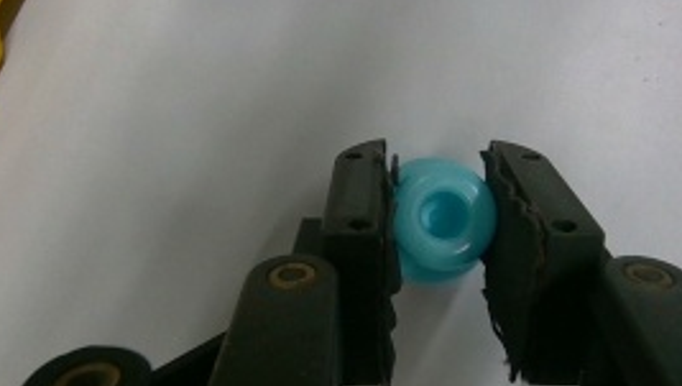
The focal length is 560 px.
<question>I'd like the distance from the camera to the point at (x=563, y=29). Answer in cm. No need to be exact. Leave out the unit.</question>
<answer>12</answer>
<question>Determine whether the point at (x=507, y=285) is located at a distance greater than 6.7 centimetres from the camera.</question>
<answer>Yes.</answer>
<question>Pick the farther one: the point at (x=499, y=159) or the point at (x=272, y=93).</question>
<answer>point at (x=272, y=93)</answer>
<question>How far away from the viewer does the point at (x=300, y=157) sit in cm? No need to be exact. Leave out the unit.</question>
<answer>13</answer>
<question>Quick one: depth of the point at (x=522, y=90) in cm? No need to be exact. Leave out the unit.</question>
<answer>12</answer>
<question>Estimate depth: the point at (x=31, y=83). Answer in cm. No need to be exact. Leave out the unit.</question>
<answer>15</answer>
